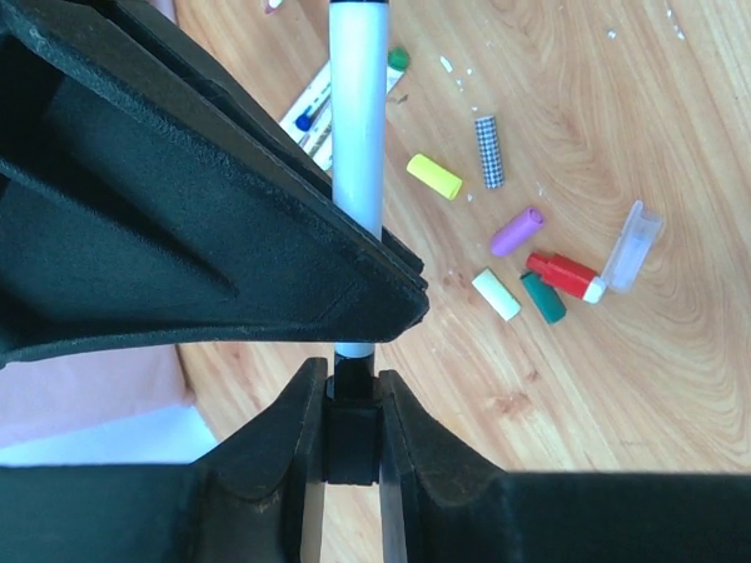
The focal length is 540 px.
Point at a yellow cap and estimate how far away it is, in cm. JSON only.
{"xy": [432, 174], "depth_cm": 29.8}
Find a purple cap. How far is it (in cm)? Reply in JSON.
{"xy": [527, 224], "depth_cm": 27.7}
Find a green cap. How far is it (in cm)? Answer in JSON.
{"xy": [546, 299], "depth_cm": 29.2}
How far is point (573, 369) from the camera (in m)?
0.311
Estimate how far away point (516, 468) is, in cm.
37.5
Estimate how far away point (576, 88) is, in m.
0.242
